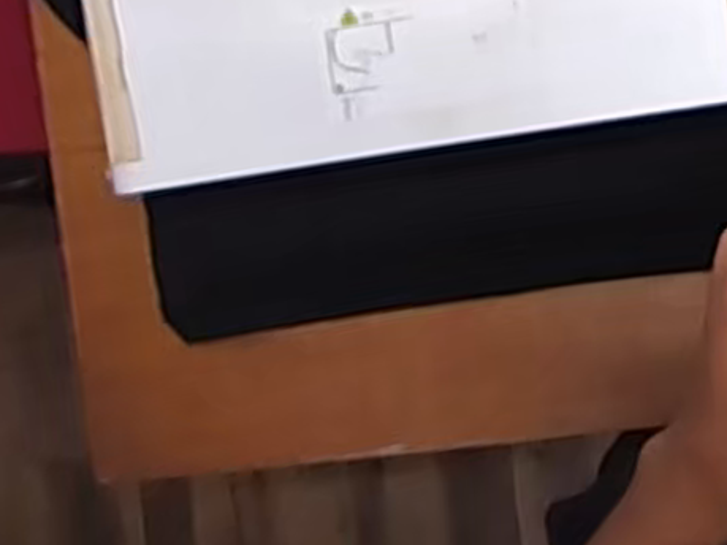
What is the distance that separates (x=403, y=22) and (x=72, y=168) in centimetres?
32.5

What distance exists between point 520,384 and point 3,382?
4.073 feet

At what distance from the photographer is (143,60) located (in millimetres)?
693

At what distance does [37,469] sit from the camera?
187.2cm

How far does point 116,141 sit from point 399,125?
170mm

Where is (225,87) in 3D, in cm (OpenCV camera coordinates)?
(-7.2, -10.3, 67.3)

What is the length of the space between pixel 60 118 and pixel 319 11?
29.3 cm

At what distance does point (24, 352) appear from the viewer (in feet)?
6.119

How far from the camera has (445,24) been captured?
0.631m

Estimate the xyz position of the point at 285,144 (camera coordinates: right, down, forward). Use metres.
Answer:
(-0.039, -0.071, 0.661)

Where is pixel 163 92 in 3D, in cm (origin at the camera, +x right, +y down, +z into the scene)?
(-10.6, -10.1, 68.6)

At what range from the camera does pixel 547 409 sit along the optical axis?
2.594ft

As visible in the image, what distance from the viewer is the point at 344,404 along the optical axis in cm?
85.8

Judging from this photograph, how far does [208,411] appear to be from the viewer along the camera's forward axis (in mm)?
862

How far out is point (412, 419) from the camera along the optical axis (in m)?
0.839

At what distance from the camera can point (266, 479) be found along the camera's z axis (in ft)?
5.585

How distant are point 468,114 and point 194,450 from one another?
1.197 feet

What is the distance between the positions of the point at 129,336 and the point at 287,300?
14.3cm
